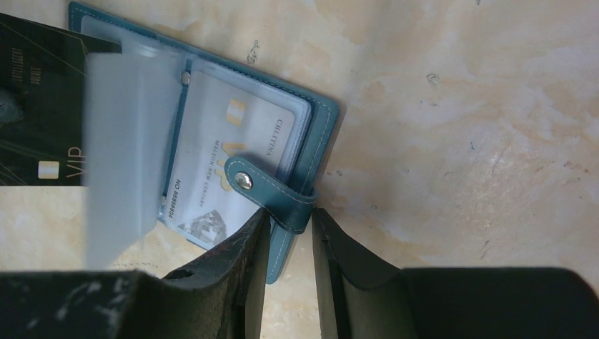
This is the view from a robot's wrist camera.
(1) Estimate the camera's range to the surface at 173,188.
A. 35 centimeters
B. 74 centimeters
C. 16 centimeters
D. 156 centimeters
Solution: C.
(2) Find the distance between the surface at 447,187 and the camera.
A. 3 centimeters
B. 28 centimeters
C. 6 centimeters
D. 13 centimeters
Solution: D.
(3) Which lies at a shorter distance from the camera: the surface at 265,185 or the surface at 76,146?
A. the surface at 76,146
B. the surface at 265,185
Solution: B.
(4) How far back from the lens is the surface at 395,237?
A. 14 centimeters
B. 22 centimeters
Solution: A.
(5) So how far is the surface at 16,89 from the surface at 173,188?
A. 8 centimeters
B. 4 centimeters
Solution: A.
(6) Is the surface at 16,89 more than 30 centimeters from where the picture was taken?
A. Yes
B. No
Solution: B.
